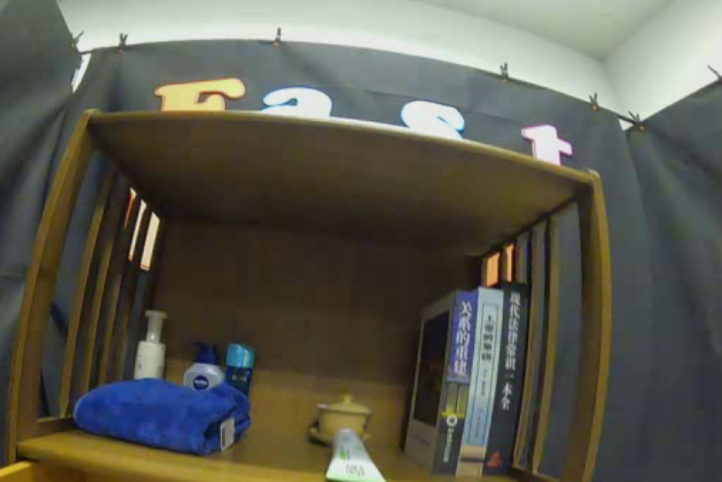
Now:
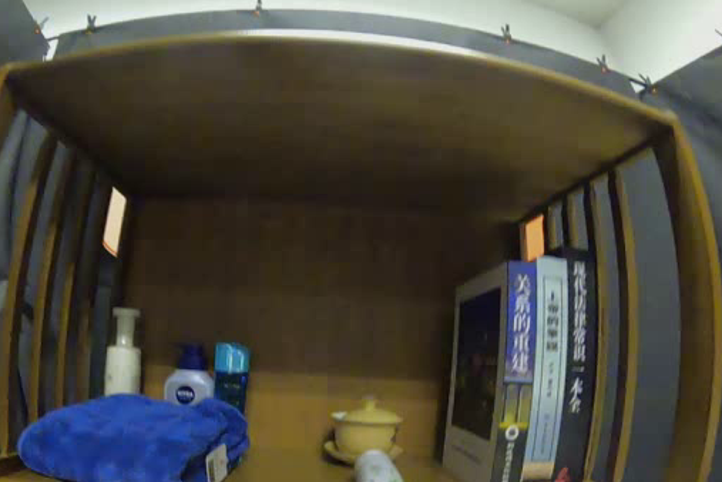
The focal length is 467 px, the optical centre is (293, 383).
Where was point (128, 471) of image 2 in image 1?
[165, 429]
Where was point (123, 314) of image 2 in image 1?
[153, 315]
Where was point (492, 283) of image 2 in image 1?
[445, 306]
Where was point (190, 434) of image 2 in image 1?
[210, 406]
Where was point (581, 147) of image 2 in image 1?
[523, 202]
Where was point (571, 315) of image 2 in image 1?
[504, 334]
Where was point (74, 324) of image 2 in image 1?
[117, 321]
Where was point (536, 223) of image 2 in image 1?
[494, 258]
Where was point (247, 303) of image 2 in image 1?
[254, 312]
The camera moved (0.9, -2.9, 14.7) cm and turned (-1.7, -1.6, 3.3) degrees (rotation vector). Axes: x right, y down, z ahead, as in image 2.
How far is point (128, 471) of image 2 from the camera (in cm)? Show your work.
Same point in image 1: (165, 429)
Lens distortion: too large to triangulate
Depth ≈ 35.0 cm
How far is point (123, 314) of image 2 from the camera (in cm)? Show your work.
Same point in image 1: (153, 315)
Lens distortion: too large to triangulate
Depth ≈ 55.6 cm
